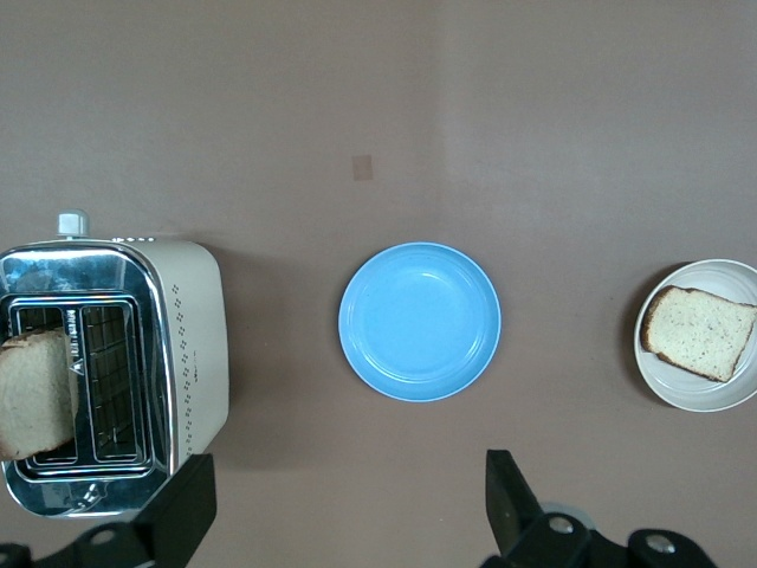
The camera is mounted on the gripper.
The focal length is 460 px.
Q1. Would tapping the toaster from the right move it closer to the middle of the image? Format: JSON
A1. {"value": "no"}

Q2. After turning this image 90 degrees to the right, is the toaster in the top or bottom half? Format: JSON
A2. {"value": "top"}

